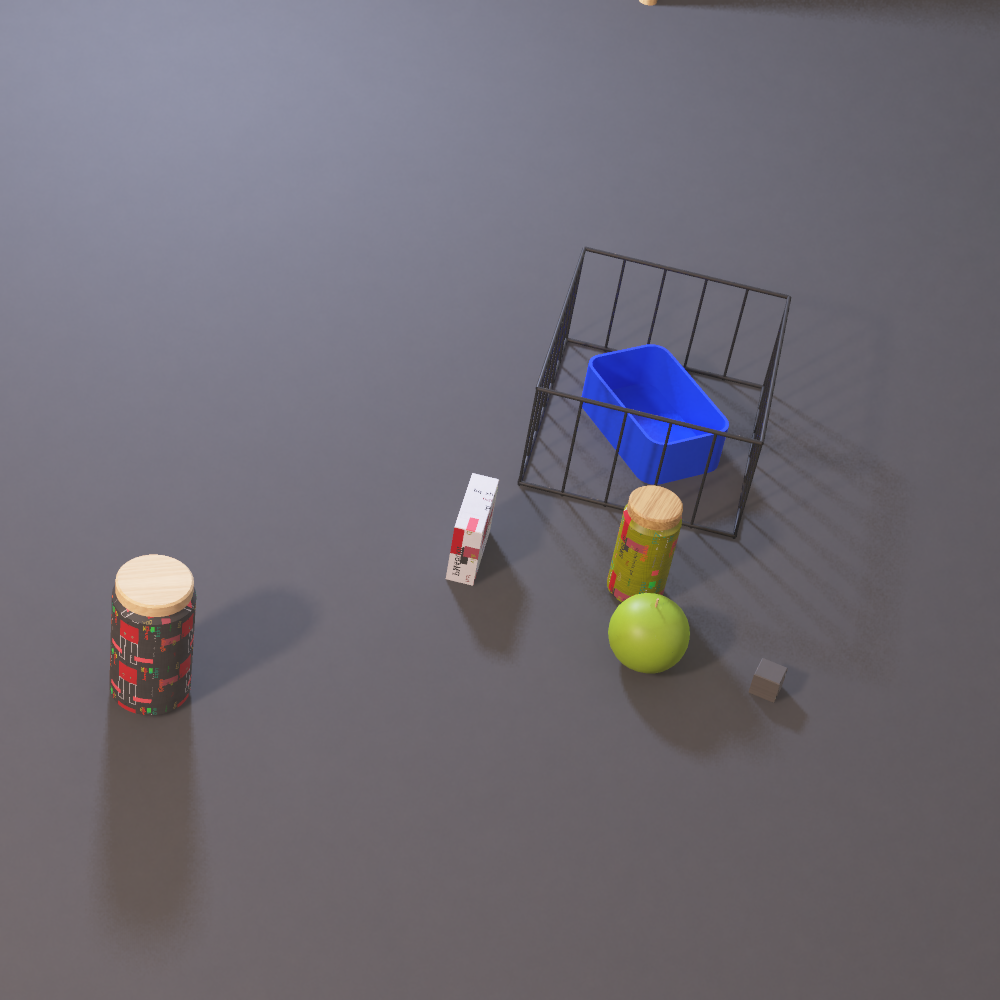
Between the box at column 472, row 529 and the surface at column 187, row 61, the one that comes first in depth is the box at column 472, row 529.
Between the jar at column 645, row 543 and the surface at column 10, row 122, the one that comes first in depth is the jar at column 645, row 543.
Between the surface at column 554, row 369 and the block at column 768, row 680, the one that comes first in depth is the block at column 768, row 680.
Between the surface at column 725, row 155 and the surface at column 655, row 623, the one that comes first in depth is the surface at column 655, row 623.
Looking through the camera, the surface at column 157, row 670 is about 6 ft away.
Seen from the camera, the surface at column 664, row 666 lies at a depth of 7 ft.
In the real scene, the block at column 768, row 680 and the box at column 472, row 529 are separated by 1 ft, point to point.
